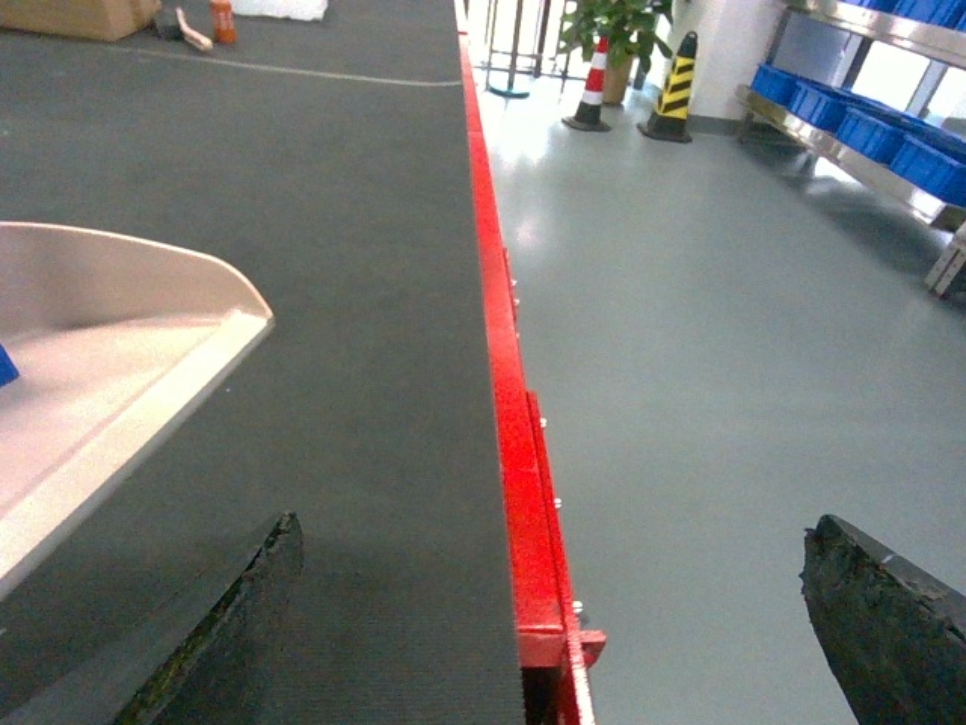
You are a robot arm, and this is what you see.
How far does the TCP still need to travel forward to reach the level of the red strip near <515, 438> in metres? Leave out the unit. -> 0.320
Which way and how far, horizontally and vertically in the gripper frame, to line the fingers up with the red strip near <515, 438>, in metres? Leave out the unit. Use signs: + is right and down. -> 0.003, 0.216
